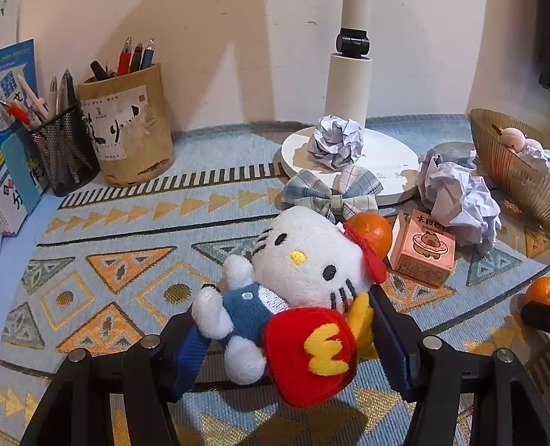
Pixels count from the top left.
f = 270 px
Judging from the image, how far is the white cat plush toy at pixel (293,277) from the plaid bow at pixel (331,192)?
Straight-line distance, the white cat plush toy at pixel (293,277) to the plaid bow at pixel (331,192): 12.0 centimeters.
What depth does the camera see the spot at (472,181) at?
The distance from the camera to the spot at (472,181) is 15.3 centimeters.
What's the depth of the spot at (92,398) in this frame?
The z-distance from the camera to the spot at (92,398) is 5.0 centimeters.
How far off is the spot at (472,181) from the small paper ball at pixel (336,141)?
Taking depth into account, the small paper ball at pixel (336,141) and the spot at (472,181) are 11.7 centimeters apart.
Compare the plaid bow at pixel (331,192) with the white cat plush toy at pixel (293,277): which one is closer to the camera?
Between the plaid bow at pixel (331,192) and the white cat plush toy at pixel (293,277), the lens is nearest to the white cat plush toy.
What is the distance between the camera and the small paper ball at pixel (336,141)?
Seen from the camera, the small paper ball at pixel (336,141) lies at a depth of 22.1 centimeters.
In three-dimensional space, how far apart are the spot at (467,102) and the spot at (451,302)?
The 3D distance between the spot at (467,102) and the spot at (451,302) comes to 37.7 centimeters.
